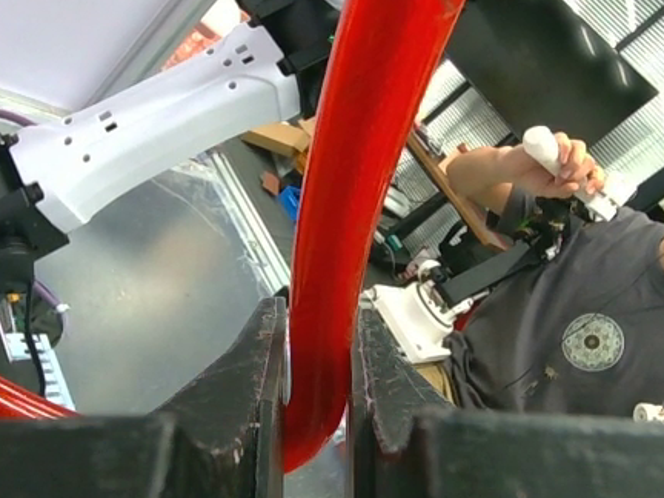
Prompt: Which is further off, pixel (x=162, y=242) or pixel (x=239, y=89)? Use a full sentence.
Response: In terms of distance to the camera, between pixel (x=162, y=242) and pixel (x=239, y=89) the larger belongs to pixel (x=162, y=242).

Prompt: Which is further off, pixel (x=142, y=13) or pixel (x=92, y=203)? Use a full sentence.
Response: In terms of distance to the camera, between pixel (x=142, y=13) and pixel (x=92, y=203) the larger belongs to pixel (x=142, y=13).

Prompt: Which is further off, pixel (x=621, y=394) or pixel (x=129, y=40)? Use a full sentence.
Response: In terms of distance to the camera, between pixel (x=621, y=394) and pixel (x=129, y=40) the larger belongs to pixel (x=621, y=394).

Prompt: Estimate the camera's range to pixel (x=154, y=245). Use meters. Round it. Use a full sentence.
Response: Pixel (x=154, y=245) has a depth from the camera of 0.73 m.

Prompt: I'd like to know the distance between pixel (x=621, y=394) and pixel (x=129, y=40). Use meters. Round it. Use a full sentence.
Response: A straight line from pixel (x=621, y=394) to pixel (x=129, y=40) would be 0.90 m long.

